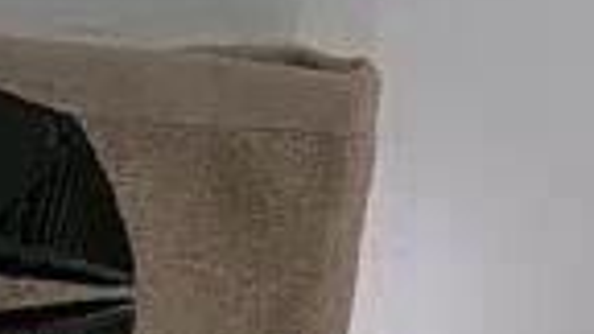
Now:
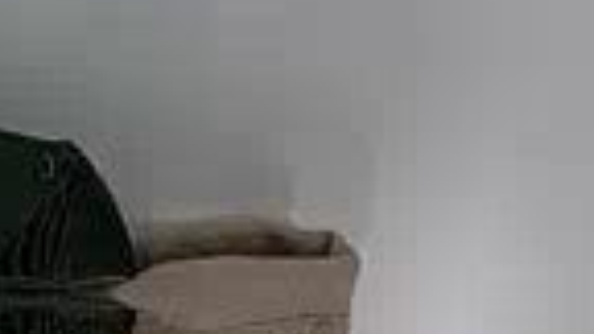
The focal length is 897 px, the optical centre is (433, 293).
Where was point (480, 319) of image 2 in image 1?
[502, 211]
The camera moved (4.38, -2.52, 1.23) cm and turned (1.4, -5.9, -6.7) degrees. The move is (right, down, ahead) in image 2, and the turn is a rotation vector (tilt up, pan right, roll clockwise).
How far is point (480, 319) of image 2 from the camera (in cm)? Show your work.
In image 1: (502, 211)
Lens distortion: small
Without the rotation = (502, 211) rotated by (-1.4, 5.9, 6.7) degrees = (604, 246)
Shift in x = 604 − 480 = 124 px
Pixels from centre = 604 − 433 = 171 px
Depth = (focal length × move right − pixels from centre × move ahead) / shift = (897 × 4.38 − 171 × 1.23) / 124 = (3928.86 − 210.33) / 124 = 3718.53 / 124 = 30.0 cm
